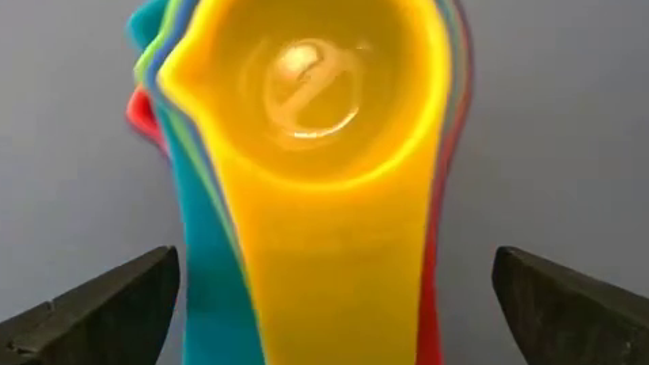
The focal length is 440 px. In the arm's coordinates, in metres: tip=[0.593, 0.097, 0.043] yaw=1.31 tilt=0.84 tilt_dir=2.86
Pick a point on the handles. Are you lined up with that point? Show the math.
Handles: pixel (322, 307)
Where the gripper would land if lowered straight down: (339, 264)
Offset right in the picture ~ -0.005 m
Offset up in the picture ~ -0.015 m
Picture right, in the arm's axes = (cos(yaw), sin(yaw)) = (cos(1.31), sin(1.31)) = (0.258, 0.966)
Picture up, in the arm's axes = (-sin(yaw), cos(yaw)) = (-0.966, 0.258)
Move = offset right * picture right + offset up * picture up = -0.005 * (0.258, 0.966) + (-0.015) * (-0.966, 0.258) = (0.013, -0.009) m
Goal = tip + move = (0.593, 0.097) + (0.013, -0.009) = (0.606, 0.088) m
Distance to move = sqrt(0.013**2 + (-0.009)**2) = 0.016 m
Lined up (within 0.02 m)? 0.016 < 0.02, so yes
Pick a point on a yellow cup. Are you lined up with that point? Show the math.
Yellow cup: pixel (315, 69)
Where the gripper would land if lowered straight down: (339, 264)
Offset right in the picture ~ -0.007 m
Offset up in the picture ~ 0.033 m
Picture right, in the arm's axes = (cos(yaw), sin(yaw)) = (cos(1.31), sin(1.31)) = (0.258, 0.966)
Picture up, in the arm's axes = (-sin(yaw), cos(yaw)) = (-0.966, 0.258)
Move = offset right * picture right + offset up * picture up = -0.007 * (0.258, 0.966) + 0.033 * (-0.966, 0.258) = (-0.034, 0.002) m
Goal = tip + move = (0.593, 0.097) + (-0.034, 0.002) = (0.559, 0.099) m
Distance to move = sqrt((-0.034)**2 + 0.002**2) = 0.034 m
Lined up (within 0.02 m)? 0.034 >= 0.02, so no
